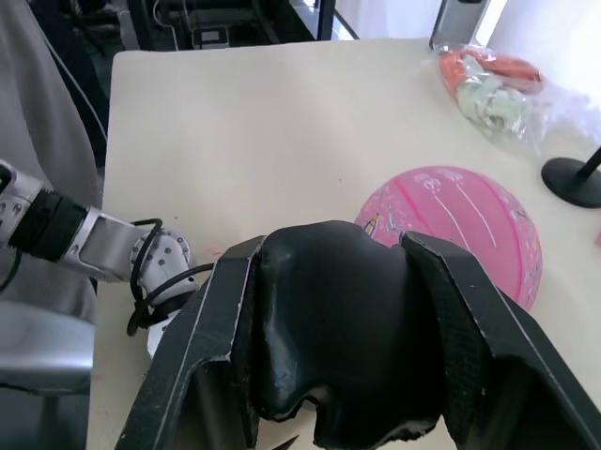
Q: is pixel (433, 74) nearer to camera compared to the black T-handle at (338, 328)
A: nope
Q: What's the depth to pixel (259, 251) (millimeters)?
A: That's 83 mm.
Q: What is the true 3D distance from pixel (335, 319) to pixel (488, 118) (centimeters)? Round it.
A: My estimate is 66 cm.
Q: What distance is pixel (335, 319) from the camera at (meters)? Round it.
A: Somewhere near 0.07 m.
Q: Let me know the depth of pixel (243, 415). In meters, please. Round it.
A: I'd estimate 0.06 m.
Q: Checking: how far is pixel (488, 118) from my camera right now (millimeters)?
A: 617 mm or so.
